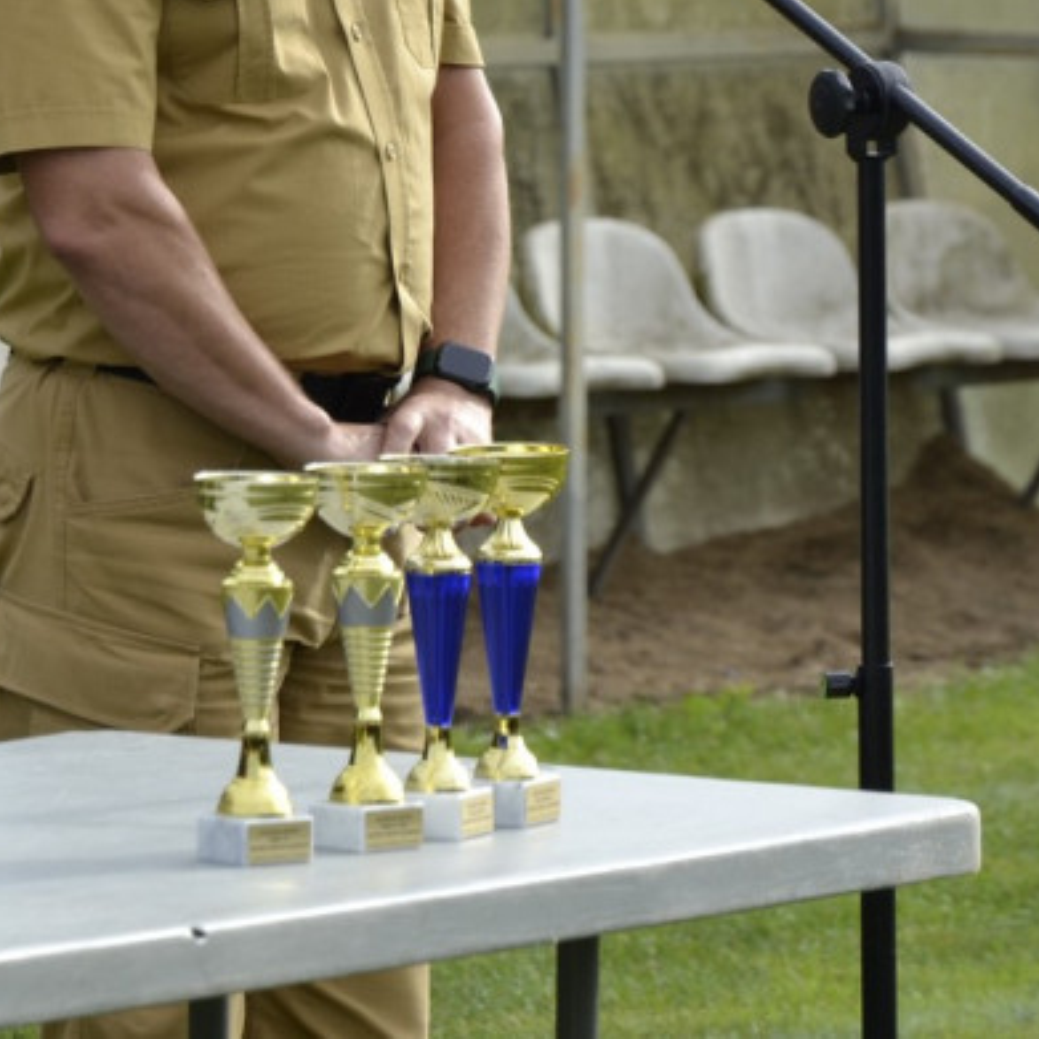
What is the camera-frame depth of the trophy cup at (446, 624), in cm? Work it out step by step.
Edge pixels: (451, 453), (449, 841)
Physical span parallel to the image plane ≈ 32.4 cm
Apparent span = sqrt((451 - 449)^2 + (841 - 453)^2) = 388 px
Focal length ≈ 8540 px
Depth = focal length * physical span / apparent span = 8540 * 32.4 / 388 = 713.1 cm
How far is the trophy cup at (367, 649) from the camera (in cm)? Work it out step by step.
Edge pixels: (370, 461), (367, 852)
Physical span parallel to the image plane ≈ 32.2 cm
Apparent span = sqrt((370 - 367)^2 + (852 - 461)^2) = 391 px
Depth = focal length * physical span / apparent span = 8540 * 32.2 / 391 = 703.3 cm
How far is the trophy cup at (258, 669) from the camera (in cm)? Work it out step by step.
Edge pixels: (255, 470), (255, 865)
Physical span parallel to the image plane ≈ 31.9 cm
Apparent span = 865 - 470 = 395 px
Depth = focal length * physical span / apparent span = 8540 * 31.9 / 395 = 689.7 cm
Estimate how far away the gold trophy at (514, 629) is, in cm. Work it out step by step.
Edge pixels: (524, 442), (514, 828)
Physical span parallel to the image plane ≈ 32.3 cm
Apparent span = sqrt((524 - 514)^2 + (828 - 442)^2) = 386 px
Depth = focal length * physical span / apparent span = 8540 * 32.3 / 386 = 714.6 cm
